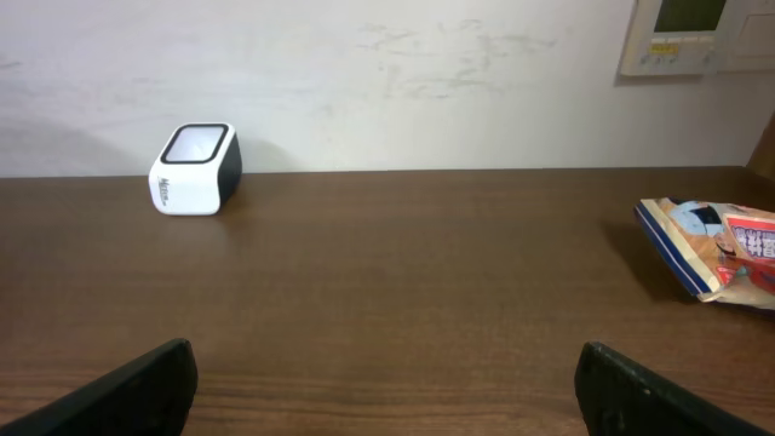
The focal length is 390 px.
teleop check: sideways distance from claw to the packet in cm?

29.1 cm right

